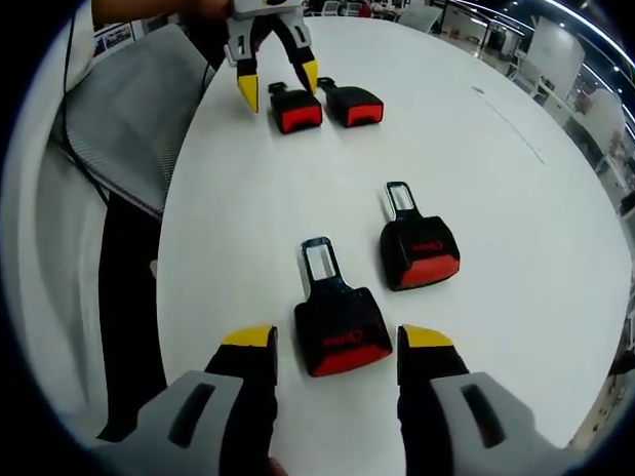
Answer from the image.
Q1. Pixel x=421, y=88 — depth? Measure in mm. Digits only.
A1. 301

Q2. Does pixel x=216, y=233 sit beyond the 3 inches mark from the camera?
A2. yes

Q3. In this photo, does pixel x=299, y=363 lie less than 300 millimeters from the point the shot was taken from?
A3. yes

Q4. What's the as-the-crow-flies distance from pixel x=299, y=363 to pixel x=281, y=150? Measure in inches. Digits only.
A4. 8

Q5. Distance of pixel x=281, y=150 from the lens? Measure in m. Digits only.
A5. 0.22

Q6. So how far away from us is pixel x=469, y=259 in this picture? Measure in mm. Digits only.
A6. 157

